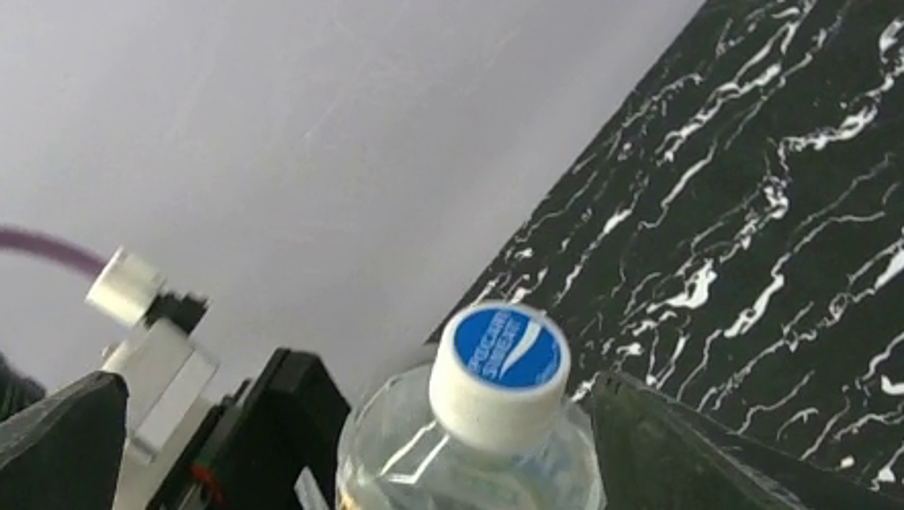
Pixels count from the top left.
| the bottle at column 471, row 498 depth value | 19.1cm |
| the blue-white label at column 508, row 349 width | 2.4cm |
